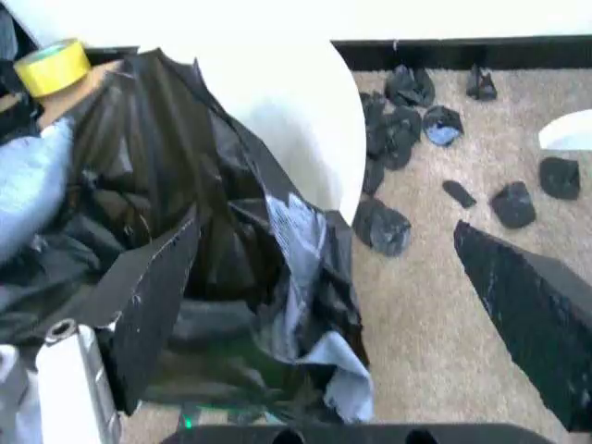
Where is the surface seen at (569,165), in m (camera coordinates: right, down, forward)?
(0.458, -0.073, 0.490)

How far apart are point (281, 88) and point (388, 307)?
0.952 ft

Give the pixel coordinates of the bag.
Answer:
(186,186)

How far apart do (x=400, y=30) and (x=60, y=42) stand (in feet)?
2.30

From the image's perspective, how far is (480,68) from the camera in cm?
56.9

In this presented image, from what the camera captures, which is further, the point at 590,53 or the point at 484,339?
the point at 590,53

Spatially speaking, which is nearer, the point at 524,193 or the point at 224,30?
the point at 224,30

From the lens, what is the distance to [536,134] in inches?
20.54

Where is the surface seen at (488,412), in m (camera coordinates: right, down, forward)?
(0.261, 0.187, 0.393)

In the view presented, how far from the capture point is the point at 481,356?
42.0 cm

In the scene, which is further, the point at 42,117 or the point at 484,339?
the point at 42,117

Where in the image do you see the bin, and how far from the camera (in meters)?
(296, 119), 0.352 meters

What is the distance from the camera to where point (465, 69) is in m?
0.58

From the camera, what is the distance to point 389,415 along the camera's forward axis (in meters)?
0.41

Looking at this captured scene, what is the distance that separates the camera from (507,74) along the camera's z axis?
56.7 cm

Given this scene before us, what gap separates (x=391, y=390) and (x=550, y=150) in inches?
16.43

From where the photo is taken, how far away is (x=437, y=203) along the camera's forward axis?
50.5 centimetres

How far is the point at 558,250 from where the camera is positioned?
455mm

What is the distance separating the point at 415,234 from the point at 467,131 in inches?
7.30
